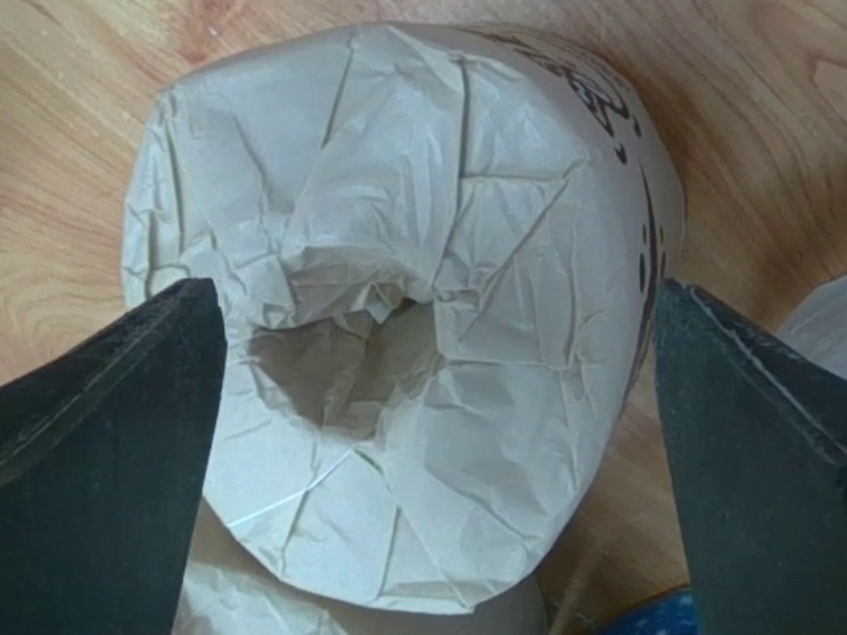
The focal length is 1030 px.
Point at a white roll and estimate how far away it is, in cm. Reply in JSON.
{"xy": [405, 177], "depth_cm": 17.0}
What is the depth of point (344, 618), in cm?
19.9
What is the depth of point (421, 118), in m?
0.169
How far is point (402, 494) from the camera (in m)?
0.178
